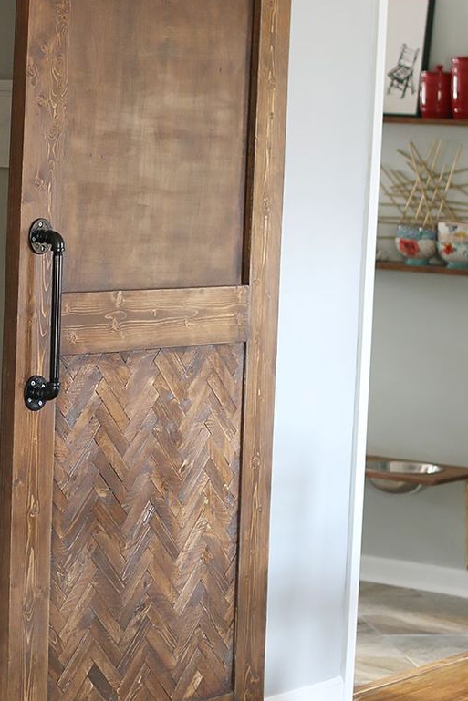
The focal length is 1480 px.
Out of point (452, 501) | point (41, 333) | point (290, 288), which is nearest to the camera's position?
point (41, 333)

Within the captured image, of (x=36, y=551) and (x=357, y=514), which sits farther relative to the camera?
(x=357, y=514)

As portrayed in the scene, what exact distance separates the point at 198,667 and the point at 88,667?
40 cm

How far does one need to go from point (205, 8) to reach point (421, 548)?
117 inches

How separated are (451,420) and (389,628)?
0.99m

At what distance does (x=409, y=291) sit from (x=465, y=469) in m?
0.77

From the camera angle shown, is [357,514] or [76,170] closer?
[76,170]

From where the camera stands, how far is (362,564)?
6.19 metres

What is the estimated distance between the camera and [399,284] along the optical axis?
20.0ft

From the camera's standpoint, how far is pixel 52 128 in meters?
3.45

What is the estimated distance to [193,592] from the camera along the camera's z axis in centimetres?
393

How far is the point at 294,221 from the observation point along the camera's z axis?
416 centimetres

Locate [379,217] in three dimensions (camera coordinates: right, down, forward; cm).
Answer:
(60, -55, 612)

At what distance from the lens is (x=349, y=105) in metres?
4.29

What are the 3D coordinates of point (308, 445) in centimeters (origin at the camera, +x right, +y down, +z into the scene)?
(22, 27, 428)

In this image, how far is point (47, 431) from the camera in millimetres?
3504

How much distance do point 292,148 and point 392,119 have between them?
6.36ft

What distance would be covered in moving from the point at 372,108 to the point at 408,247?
162 cm

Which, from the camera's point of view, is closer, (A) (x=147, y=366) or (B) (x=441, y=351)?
(A) (x=147, y=366)

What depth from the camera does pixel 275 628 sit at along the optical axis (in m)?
4.24

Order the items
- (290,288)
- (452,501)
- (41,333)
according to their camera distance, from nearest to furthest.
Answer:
1. (41,333)
2. (290,288)
3. (452,501)

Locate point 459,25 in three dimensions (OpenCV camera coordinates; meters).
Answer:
(0.90, -1.30, 5.90)

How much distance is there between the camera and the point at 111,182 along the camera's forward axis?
3624mm
